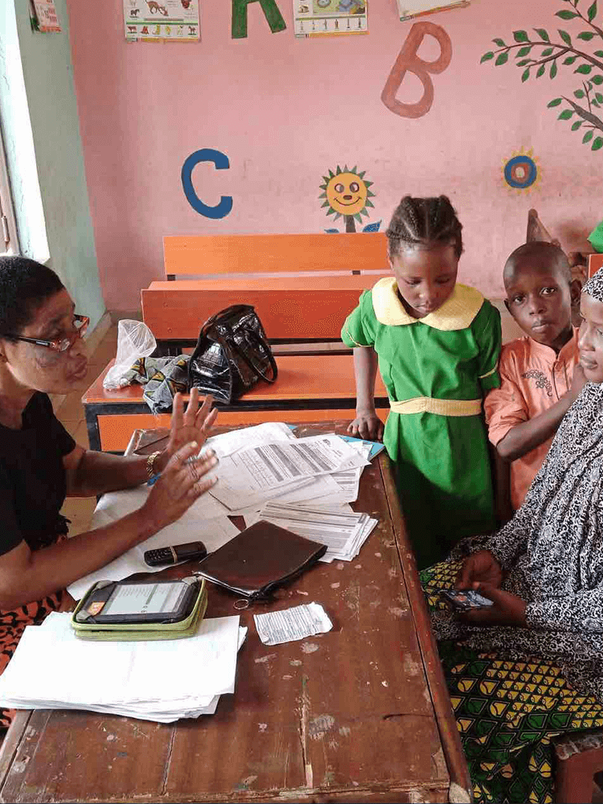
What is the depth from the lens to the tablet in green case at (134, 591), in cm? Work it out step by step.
Edges: (73, 615), (206, 608)
True size parallel to the image plane ≈ 21.4 cm
Size in pixels = sqrt((206 - 73)^2 + (615 - 608)^2) = 133 px
Focal length ≈ 810 px
Distance = focal length * true size / size in pixels = 810 * 21.4 / 133 = 130.3 cm
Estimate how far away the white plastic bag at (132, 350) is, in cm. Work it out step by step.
Edges: (134, 320), (116, 389)
True size parallel to the image plane ≈ 29.5 cm
Size in pixels = sqrt((134 - 116)^2 + (389 - 320)^2) = 71 px
Distance = focal length * true size / size in pixels = 810 * 29.5 / 71 = 336.5 cm
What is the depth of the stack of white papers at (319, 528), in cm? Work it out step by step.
Edges: (267, 502), (354, 558)
True size parallel to the image plane ≈ 21.4 cm
Size in pixels = sqrt((354 - 267)^2 + (558 - 502)^2) = 103 px
Distance = focal length * true size / size in pixels = 810 * 21.4 / 103 = 168.3 cm
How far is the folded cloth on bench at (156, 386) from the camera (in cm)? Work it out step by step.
Edges: (127, 383), (189, 383)
True size parallel to the image plane ≈ 23.0 cm
Size in pixels = 189 - 127 = 62 px
Distance = focal length * true size / size in pixels = 810 * 23.0 / 62 = 300.5 cm
